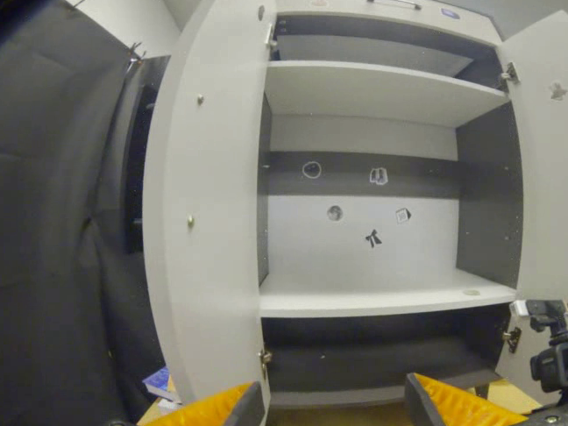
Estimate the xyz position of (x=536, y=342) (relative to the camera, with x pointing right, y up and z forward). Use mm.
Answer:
(418, -237, 274)

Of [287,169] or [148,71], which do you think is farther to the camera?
[148,71]

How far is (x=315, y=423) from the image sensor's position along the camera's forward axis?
0.393 metres

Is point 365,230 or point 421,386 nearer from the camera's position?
point 421,386

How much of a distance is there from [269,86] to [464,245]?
1.970 ft

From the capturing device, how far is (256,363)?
0.319m

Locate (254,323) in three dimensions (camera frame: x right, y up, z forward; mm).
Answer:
(-44, -167, 349)

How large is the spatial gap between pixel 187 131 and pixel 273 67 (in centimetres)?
34.9

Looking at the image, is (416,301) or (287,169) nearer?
(416,301)

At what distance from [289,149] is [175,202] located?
1.743 ft

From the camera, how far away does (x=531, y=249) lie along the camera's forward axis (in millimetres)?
341

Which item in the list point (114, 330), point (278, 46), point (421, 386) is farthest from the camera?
point (114, 330)

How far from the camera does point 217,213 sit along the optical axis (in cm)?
23.3

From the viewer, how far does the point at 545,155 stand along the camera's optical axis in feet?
1.002

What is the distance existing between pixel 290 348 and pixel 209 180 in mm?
513

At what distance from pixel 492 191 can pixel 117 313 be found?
54.71 inches

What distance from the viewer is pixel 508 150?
1.340 feet

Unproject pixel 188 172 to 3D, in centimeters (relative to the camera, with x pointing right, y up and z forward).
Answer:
(-6.2, 3.0, 17.2)

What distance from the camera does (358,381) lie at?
406 mm

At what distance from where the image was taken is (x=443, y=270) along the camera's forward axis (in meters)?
0.586

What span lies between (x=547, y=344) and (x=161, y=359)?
1347 millimetres

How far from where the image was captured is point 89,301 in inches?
34.88

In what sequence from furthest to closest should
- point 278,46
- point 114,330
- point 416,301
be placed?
point 114,330 → point 278,46 → point 416,301
